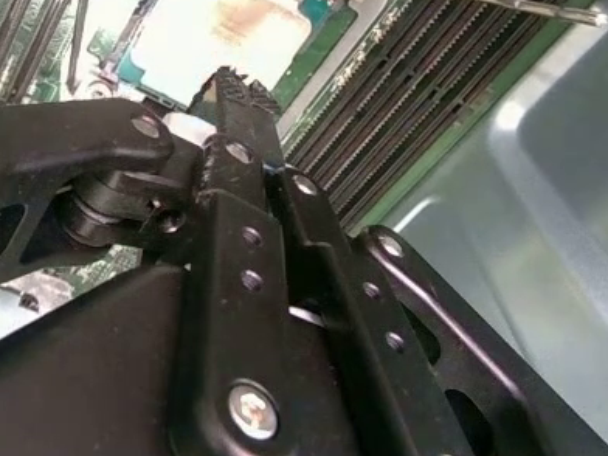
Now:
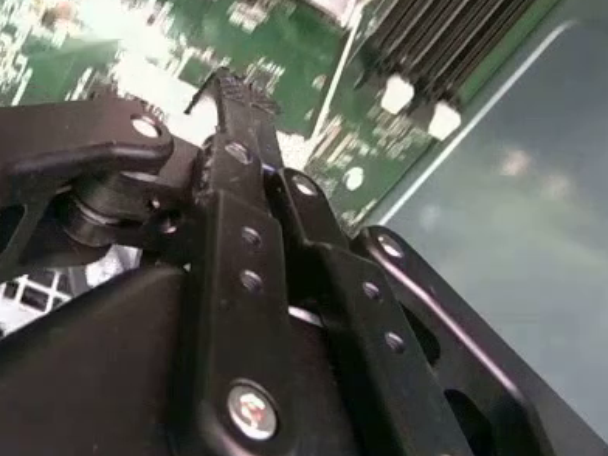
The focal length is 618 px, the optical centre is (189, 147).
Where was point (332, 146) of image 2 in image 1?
hidden
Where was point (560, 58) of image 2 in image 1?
[421, 233]
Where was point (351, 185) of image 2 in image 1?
hidden
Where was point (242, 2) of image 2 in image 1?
hidden
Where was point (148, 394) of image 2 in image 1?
on the gripper
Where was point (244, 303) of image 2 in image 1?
on the gripper
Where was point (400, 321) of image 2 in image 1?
on the gripper
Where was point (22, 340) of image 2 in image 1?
on the gripper
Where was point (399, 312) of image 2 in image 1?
on the gripper
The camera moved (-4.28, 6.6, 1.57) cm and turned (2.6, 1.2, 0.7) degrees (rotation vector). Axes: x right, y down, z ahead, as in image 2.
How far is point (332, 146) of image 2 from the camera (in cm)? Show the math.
Match in image 1: hidden, so can't triangulate
Depth by eye: about 23.0 cm
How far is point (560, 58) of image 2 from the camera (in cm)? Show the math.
Match in image 1: (421, 233)
Lens distortion: small
Corrected for the turn = (421, 233) rotated by (-2.6, -1.2, -0.7) degrees = (409, 258)
Parallax in y = 258 - 58 = 200 px
Pixels from centre = 258 - 147 = 111 px
Depth = (focal length * move down - pixels from centre * move ahead) / parallax = (618 * 6.6 - 111 * 1.57) / 200 = (4078.8 - 174.27) / 200 = 3904.53 / 200 = 19.5 cm
